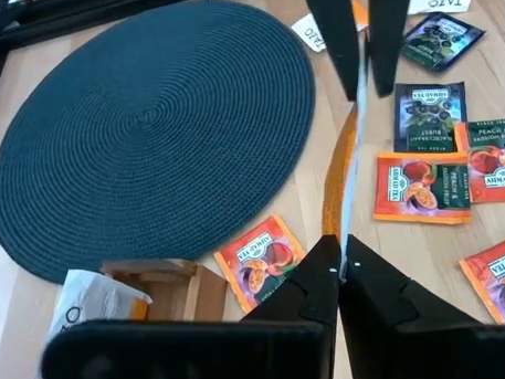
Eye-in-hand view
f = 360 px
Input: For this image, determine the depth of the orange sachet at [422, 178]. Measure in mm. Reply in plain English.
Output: The orange sachet at [422, 178] has a depth from the camera of 303mm.
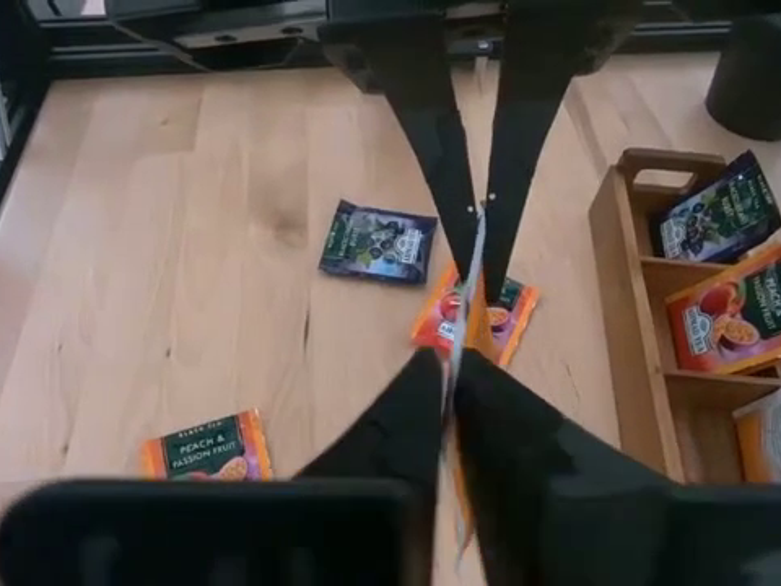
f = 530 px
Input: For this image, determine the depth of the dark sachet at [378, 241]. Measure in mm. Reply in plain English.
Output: The dark sachet at [378, 241] has a depth from the camera of 383mm.
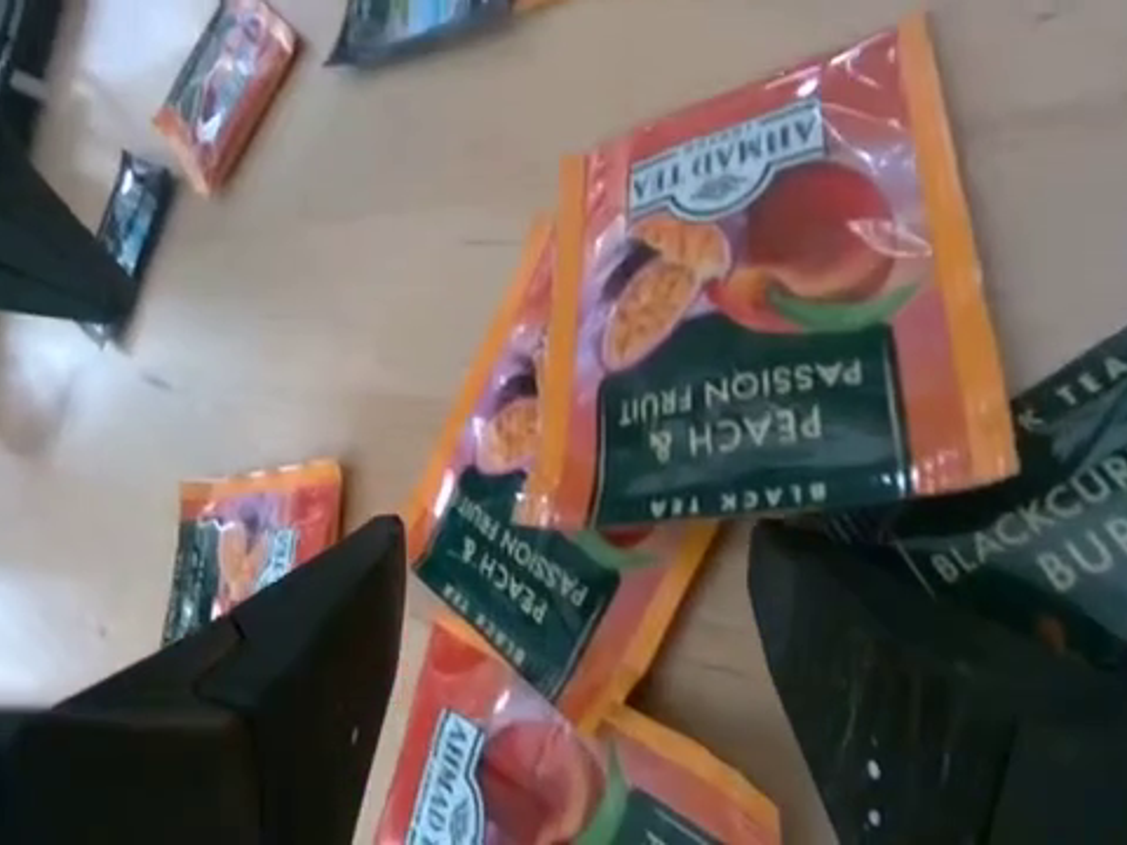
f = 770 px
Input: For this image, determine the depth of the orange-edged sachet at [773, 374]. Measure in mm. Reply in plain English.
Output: The orange-edged sachet at [773, 374] has a depth from the camera of 103mm.
